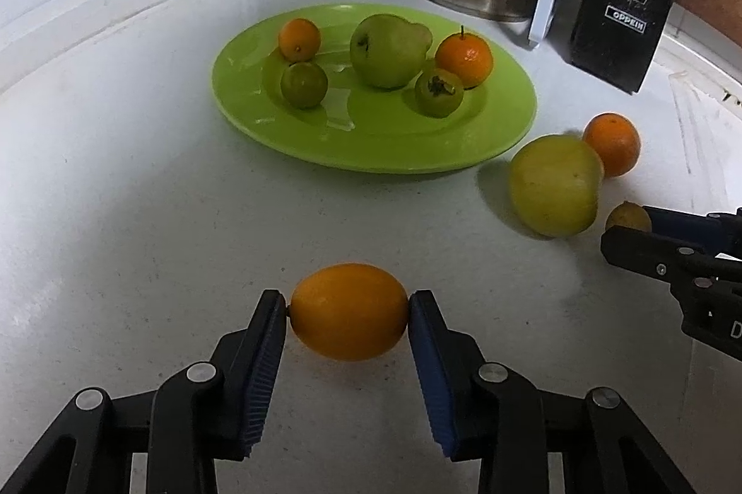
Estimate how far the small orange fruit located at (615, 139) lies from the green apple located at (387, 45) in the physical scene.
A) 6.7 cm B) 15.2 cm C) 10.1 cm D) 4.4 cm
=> B)
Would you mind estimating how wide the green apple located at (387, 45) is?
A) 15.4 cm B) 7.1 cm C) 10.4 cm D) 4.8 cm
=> D)
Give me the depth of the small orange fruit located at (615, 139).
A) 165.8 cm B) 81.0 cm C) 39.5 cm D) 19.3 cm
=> D)
